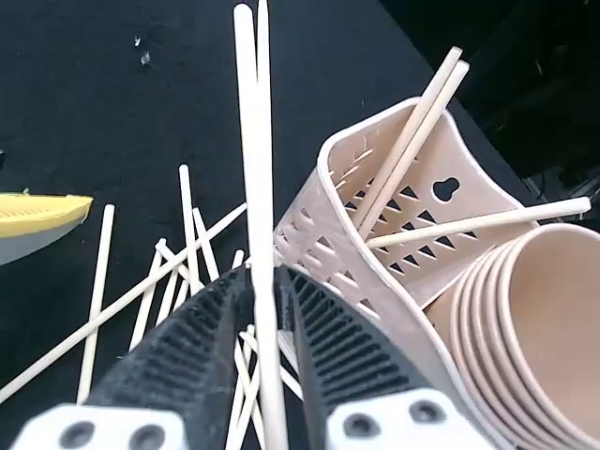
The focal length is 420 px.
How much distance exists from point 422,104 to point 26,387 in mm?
259

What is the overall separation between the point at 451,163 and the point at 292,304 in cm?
16.0

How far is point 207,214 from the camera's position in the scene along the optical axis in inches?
11.54

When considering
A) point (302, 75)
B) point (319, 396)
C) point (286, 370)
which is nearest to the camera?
point (319, 396)

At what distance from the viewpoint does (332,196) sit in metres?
0.180

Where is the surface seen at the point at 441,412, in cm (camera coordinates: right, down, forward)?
(2.6, 3.5, 7.7)

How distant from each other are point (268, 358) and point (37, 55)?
283 millimetres

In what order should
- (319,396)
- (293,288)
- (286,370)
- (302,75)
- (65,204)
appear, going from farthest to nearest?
(302,75)
(286,370)
(65,204)
(293,288)
(319,396)

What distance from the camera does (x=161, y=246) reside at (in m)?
0.276

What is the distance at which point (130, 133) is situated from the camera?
29.6cm

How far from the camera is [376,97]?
37.8cm

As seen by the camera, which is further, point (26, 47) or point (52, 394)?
point (26, 47)

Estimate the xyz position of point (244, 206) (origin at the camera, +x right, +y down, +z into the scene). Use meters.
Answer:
(-0.035, -0.009, 0.300)

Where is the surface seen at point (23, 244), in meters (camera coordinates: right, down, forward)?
(-0.118, 0.011, 0.186)

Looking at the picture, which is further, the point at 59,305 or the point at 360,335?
the point at 59,305

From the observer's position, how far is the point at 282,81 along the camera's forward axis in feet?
1.155

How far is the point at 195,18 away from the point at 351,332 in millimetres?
324

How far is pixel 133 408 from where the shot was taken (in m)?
0.080

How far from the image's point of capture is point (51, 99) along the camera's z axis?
287mm

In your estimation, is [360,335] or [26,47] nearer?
[360,335]

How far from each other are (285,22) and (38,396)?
1.096 feet

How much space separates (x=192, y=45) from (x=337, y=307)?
11.45 inches

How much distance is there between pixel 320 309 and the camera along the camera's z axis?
0.365 feet
